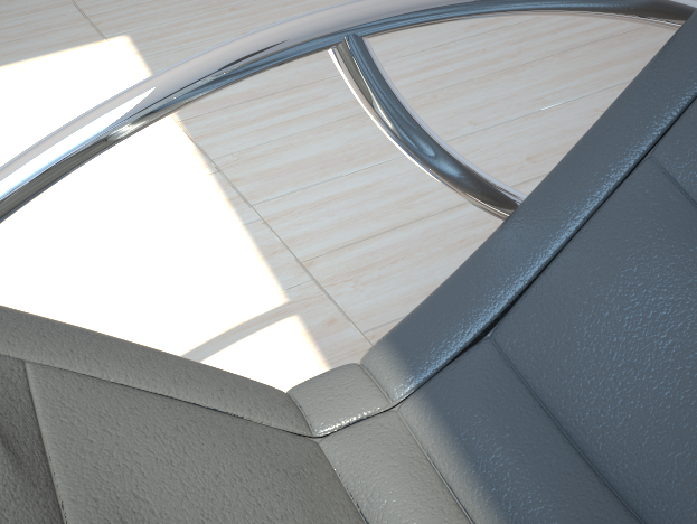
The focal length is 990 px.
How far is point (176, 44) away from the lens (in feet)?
9.21

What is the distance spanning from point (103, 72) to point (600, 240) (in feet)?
6.97

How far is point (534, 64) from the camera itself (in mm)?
2362

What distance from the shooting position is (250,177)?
80.5 inches

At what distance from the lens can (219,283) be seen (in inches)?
67.6

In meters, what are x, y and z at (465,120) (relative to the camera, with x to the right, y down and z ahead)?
(0.26, -0.31, 2.14)

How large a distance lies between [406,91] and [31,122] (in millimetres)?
916

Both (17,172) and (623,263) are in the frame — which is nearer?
(17,172)

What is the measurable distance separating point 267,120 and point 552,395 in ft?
5.24

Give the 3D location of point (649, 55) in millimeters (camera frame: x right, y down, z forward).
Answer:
(718, -493, 2322)

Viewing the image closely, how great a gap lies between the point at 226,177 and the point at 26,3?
65.7 inches

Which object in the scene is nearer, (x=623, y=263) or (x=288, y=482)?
(x=288, y=482)

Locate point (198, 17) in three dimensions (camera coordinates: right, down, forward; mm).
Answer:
(-450, -736, 2991)

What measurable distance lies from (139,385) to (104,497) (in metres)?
0.13

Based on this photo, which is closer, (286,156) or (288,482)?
(288,482)

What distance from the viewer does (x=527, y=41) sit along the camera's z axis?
2.49 metres

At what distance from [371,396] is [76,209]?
1327 mm

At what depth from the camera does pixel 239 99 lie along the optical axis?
2.41 m

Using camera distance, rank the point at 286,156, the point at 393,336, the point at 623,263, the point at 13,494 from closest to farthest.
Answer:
1. the point at 13,494
2. the point at 623,263
3. the point at 393,336
4. the point at 286,156

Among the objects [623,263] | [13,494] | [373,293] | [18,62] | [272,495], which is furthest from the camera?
[18,62]

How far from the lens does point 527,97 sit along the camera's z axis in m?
2.20

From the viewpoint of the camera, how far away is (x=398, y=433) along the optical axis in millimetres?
812

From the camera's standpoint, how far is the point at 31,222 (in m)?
2.00
